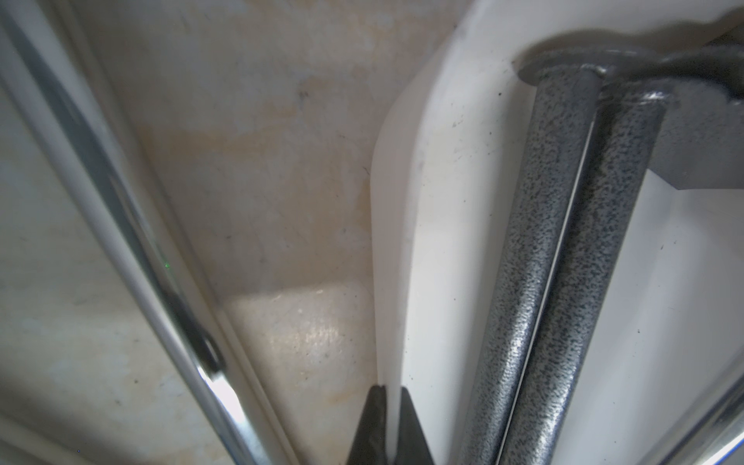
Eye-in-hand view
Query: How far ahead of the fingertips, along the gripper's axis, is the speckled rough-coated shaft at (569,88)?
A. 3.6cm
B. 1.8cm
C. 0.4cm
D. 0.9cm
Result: A. 3.6cm
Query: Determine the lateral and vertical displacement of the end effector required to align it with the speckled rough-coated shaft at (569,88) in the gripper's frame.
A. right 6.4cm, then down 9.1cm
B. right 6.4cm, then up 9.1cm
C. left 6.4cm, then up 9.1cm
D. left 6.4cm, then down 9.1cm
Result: B. right 6.4cm, then up 9.1cm
